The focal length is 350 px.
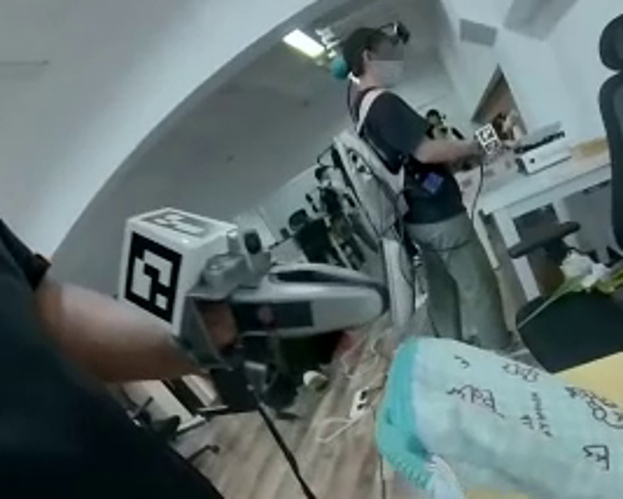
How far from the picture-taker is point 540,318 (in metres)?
0.85

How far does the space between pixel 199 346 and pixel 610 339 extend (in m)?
0.83

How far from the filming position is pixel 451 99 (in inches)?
174.22

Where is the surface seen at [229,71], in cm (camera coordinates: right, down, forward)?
(-59.5, -118.2, 249.1)

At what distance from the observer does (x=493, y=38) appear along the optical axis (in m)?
1.82

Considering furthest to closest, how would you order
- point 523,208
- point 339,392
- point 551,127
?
point 339,392 → point 551,127 → point 523,208

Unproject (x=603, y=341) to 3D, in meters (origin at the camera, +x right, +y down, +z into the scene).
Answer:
(0.654, 0.190, 0.597)

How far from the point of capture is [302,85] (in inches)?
178.10

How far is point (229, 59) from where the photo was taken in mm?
2340

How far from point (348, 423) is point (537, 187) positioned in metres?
1.48

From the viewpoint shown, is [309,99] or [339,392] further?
[309,99]

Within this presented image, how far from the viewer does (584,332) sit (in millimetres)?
666

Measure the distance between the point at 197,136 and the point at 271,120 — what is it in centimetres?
88.3

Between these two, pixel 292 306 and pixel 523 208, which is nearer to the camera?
pixel 292 306

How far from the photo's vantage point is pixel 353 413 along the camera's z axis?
1.82 metres

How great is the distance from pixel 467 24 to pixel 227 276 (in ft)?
7.02

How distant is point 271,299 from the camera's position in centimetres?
25.1

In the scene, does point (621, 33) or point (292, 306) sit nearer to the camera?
point (292, 306)

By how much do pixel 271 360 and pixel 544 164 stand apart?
4.406 feet

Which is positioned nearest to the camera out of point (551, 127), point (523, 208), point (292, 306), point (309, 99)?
point (292, 306)

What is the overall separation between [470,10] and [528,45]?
36.4 cm

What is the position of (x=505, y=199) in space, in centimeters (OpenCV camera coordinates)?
(65.0, -20.4, 112.2)

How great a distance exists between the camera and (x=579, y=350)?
2.055ft
